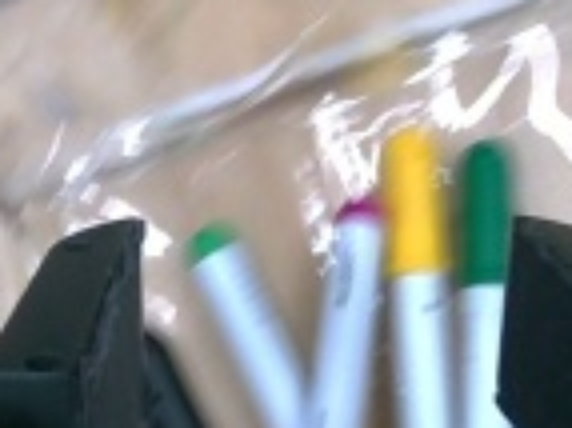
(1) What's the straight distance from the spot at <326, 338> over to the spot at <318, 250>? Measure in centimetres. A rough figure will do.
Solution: I get 3 cm.
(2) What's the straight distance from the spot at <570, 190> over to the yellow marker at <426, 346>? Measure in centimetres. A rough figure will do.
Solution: I get 7 cm.
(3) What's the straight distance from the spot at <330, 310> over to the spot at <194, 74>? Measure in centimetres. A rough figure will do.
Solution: I get 9 cm.
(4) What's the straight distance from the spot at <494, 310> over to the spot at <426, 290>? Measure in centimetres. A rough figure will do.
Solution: I get 2 cm.
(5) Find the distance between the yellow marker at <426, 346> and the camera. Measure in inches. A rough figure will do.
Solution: Maybe 10 in.
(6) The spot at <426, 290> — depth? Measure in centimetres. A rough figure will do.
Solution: The spot at <426, 290> sits about 26 cm away.
